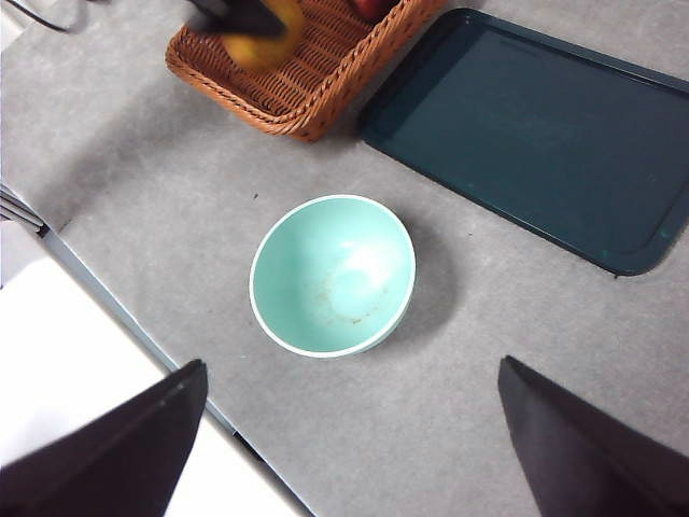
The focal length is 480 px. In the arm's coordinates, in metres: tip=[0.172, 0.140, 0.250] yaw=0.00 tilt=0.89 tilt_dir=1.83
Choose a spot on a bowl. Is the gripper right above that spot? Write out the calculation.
Bowl: pixel (335, 274)
Where the gripper would land: (457, 458)
Error right in the picture ≈ -0.083 m
Error up in the picture ≈ 0.138 m
Picture right, in the arm's axes = (cos(yaw), sin(yaw)) = (cos(0.00), sin(0.00)) = (1.000, 0.000)
Picture up, in the arm's axes = (-sin(yaw), cos(yaw)) = (0.000, 1.000)
Move = error right · picture right + error up · picture up = -0.083 · (1.000, 0.000) + 0.138 · (0.000, 1.000) = (-0.083, 0.138) m
Goal = tip + move = (0.172, 0.140) + (-0.083, 0.138) = (0.089, 0.278) m
Distance to move = √((-0.083)² + 0.138²) = 0.161 m
Lined up (within 0.02 m)? 0.161 ≥ 0.02, so no
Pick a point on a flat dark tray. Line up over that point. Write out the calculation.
Flat dark tray: pixel (529, 128)
Where the gripper would land: (457, 458)
Error right in the picture ≈ 0.082 m
Error up in the picture ≈ 0.245 m
Picture right, in the arm's axes = (cos(yaw), sin(yaw)) = (cos(0.00), sin(0.00)) = (1.000, 0.000)
Picture up, in the arm's axes = (-sin(yaw), cos(yaw)) = (0.000, 1.000)
Move = error right · picture right + error up · picture up = 0.082 · (1.000, 0.000) + 0.245 · (0.000, 1.000) = (0.082, 0.245) m
Goal = tip + move = (0.172, 0.140) + (0.082, 0.245) = (0.254, 0.385) m
Distance to move = √(0.082² + 0.245²) = 0.258 m
Lined up to begin with (within 0.02 m)? 0.258 ≥ 0.02, so no
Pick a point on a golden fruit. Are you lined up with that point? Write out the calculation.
Golden fruit: pixel (259, 44)
Where the gripper would land: (457, 458)
Error right in the picture ≈ -0.134 m
Error up in the picture ≈ 0.340 m
Picture right, in the arm's axes = (cos(yaw), sin(yaw)) = (cos(0.00), sin(0.00)) = (1.000, 0.000)
Picture up, in the arm's axes = (-sin(yaw), cos(yaw)) = (0.000, 1.000)
Move = error right · picture right + error up · picture up = -0.134 · (1.000, 0.000) + 0.340 · (0.000, 1.000) = (-0.134, 0.340) m
Goal = tip + move = (0.172, 0.140) + (-0.134, 0.340) = (0.038, 0.480) m
Distance to move = √((-0.134)² + 0.340²) = 0.365 m
Lined up (within 0.02 m)? 0.365 ≥ 0.02, so no
